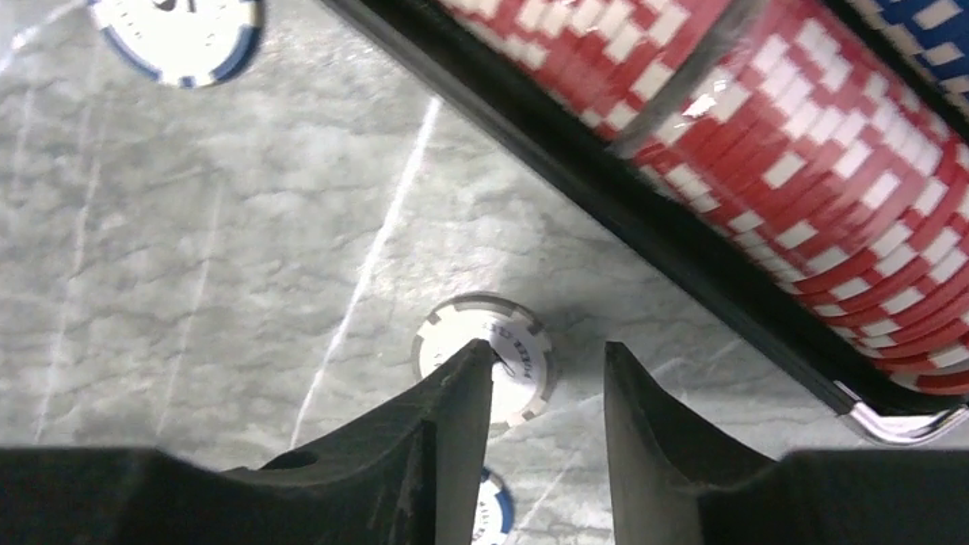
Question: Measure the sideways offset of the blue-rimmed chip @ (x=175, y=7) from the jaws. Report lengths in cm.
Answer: Something like 8.5cm left.

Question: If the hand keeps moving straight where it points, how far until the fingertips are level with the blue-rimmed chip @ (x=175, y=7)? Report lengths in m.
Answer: 0.052m forward.

